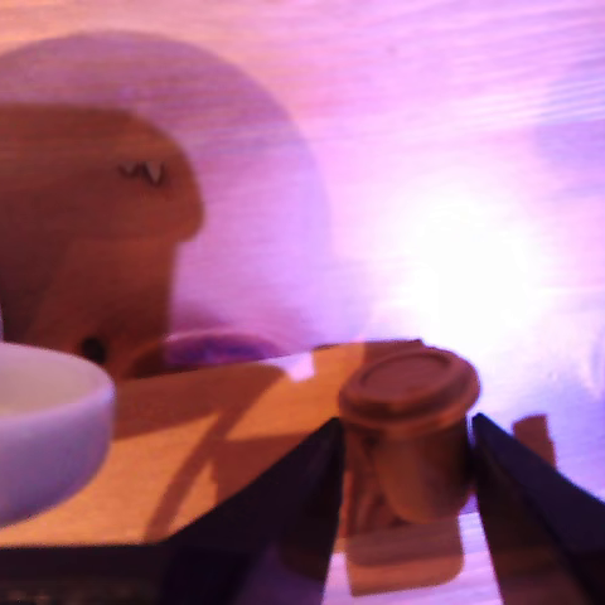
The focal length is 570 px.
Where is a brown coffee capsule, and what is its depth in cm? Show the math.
Position in the image: (409, 400)
Edge pixels: (409, 351), (409, 519)
Size in the image = 519 - 351 = 168 px
Physical size ≈ 3.6 cm
Depth = focal length * physical size / size in the image = 570 * 3.6 / 168 = 12.2 cm
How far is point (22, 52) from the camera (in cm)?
11.8
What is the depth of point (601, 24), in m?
0.136
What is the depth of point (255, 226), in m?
0.128
